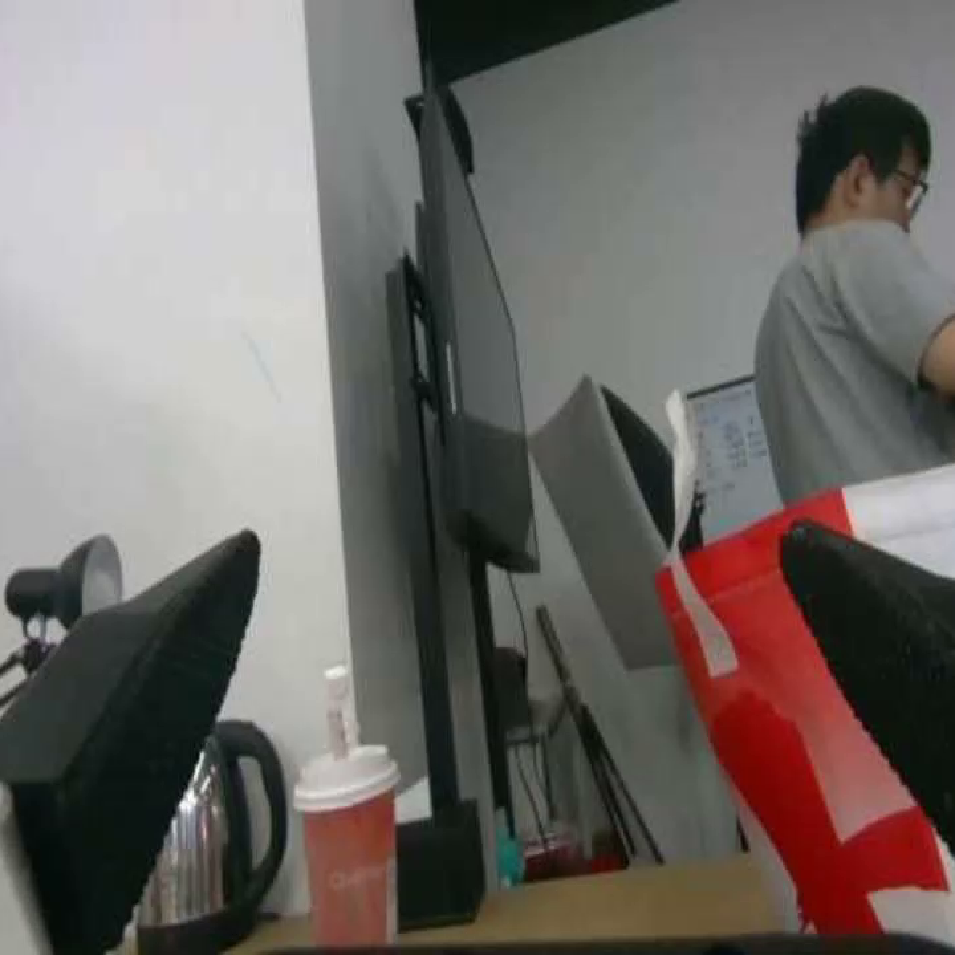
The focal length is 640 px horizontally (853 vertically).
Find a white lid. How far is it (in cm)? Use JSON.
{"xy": [333, 784], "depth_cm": 51.0}
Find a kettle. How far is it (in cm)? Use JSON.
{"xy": [206, 893], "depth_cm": 86.3}
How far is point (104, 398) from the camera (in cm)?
115.4
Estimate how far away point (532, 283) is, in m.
3.535
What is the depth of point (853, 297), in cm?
108.1
